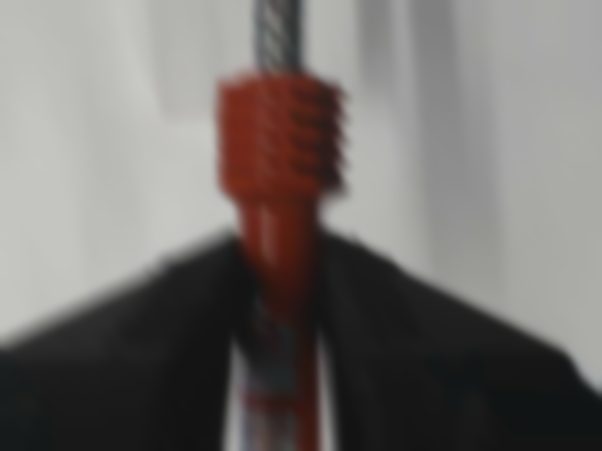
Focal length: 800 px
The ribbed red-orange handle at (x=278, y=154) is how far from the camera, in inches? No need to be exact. 6 inches
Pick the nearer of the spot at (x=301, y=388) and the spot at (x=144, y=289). The spot at (x=144, y=289)
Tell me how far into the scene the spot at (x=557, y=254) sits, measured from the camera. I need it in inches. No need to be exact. 10 inches
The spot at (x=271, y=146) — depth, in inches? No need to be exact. 6 inches
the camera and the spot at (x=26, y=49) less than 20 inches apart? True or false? True
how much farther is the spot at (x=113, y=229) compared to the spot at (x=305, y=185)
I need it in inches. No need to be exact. 3 inches
